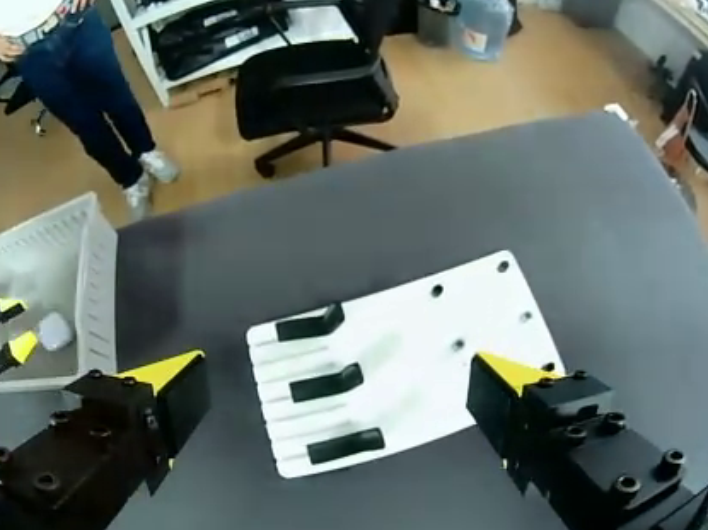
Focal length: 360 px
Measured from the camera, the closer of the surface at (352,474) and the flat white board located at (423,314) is the surface at (352,474).
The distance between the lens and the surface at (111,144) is 1.12 m.
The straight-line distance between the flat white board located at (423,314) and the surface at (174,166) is 1.50 m.
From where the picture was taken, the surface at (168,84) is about 1.61 m away.
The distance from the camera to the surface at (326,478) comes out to 0.30 m.
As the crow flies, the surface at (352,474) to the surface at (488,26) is 2.02 m.
